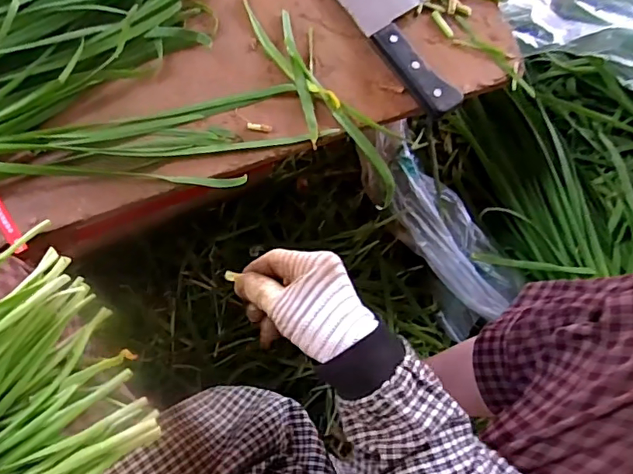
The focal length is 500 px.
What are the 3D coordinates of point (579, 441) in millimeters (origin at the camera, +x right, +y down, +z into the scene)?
(180, 146, 383)

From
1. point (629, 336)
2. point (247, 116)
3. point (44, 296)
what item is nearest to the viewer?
point (44, 296)

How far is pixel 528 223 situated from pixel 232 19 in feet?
1.30

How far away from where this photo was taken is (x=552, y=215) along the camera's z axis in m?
0.61

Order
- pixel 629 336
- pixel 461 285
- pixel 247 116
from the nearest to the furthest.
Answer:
pixel 629 336 → pixel 247 116 → pixel 461 285

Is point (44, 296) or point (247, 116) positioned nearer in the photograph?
point (44, 296)

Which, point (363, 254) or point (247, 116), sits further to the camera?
point (363, 254)

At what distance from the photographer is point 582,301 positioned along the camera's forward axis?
1.496 ft

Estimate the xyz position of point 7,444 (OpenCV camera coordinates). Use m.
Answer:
(-0.199, 0.133, 0.285)

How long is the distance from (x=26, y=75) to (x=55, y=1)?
70mm

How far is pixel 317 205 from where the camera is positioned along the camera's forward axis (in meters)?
0.76

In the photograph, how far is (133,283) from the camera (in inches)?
27.30

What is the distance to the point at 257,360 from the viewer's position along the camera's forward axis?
0.66m

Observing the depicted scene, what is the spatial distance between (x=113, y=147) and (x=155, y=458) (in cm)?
26.8

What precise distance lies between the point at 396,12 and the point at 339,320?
11.99 inches

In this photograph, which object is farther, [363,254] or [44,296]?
[363,254]

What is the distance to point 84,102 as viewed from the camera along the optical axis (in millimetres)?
430

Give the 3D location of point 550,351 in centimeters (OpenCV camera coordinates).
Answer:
(19.0, 9.8, 45.5)

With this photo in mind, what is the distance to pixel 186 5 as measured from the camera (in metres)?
0.47

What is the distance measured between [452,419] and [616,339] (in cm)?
14.6

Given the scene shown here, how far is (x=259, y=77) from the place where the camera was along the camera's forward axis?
0.47 meters

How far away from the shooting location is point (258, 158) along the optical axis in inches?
17.55

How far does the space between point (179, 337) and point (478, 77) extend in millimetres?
470
